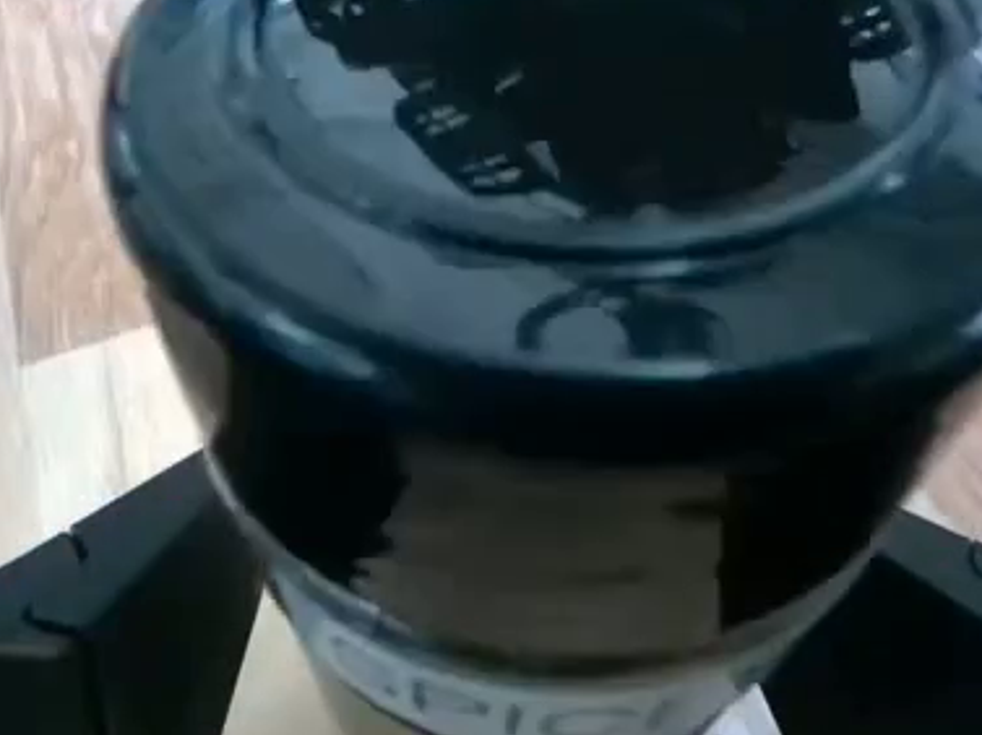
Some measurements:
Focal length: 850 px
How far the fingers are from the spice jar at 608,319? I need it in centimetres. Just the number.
6.7
